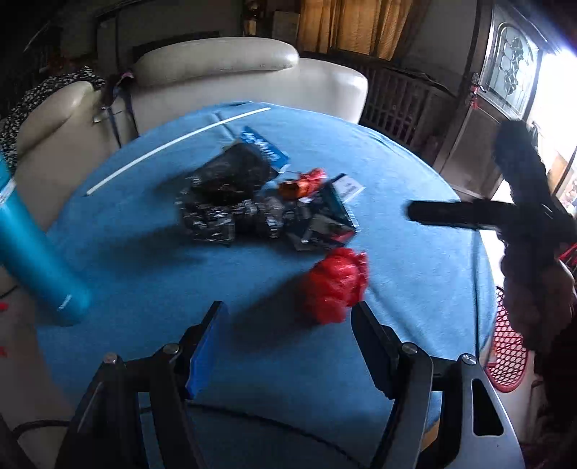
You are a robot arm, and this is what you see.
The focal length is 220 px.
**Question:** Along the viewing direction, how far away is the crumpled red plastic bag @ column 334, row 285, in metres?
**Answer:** 0.180 metres

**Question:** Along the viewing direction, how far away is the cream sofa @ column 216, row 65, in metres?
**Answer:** 0.449 metres

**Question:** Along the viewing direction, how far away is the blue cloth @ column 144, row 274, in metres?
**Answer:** 0.208 metres

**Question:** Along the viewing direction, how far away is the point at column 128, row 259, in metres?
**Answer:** 0.217 metres

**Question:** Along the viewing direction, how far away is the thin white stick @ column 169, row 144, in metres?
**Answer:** 0.401 metres

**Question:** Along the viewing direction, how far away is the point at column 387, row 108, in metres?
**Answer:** 1.617 metres

